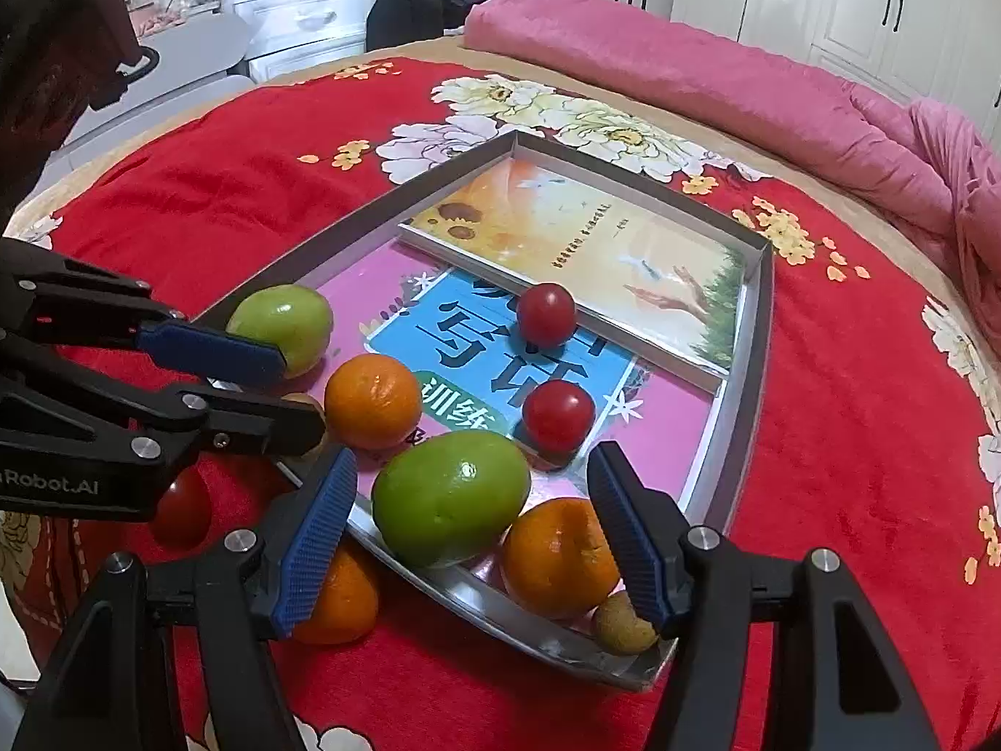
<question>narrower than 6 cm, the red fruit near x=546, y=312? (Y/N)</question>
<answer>Y</answer>
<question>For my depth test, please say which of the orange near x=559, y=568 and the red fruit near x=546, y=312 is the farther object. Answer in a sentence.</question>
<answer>The red fruit is further away.</answer>
